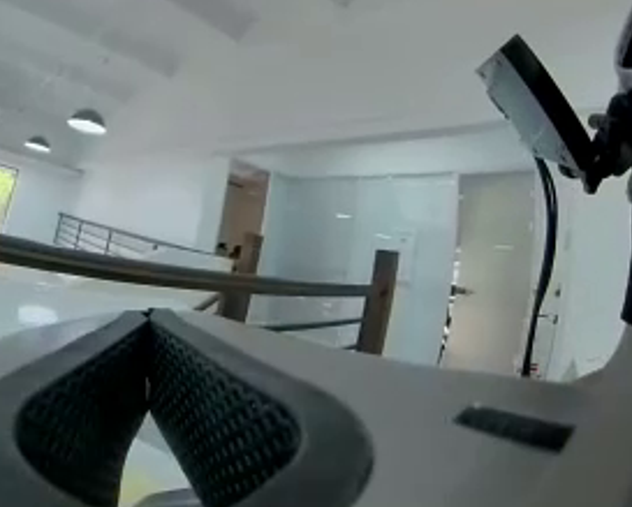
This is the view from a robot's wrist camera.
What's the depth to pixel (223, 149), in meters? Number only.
3.653

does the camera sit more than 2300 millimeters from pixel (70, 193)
yep

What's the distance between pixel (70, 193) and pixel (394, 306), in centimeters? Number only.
547.2

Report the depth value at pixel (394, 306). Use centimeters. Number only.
478.6

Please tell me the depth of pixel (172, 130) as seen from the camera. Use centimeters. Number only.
399.2

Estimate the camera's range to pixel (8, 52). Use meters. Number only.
2.884

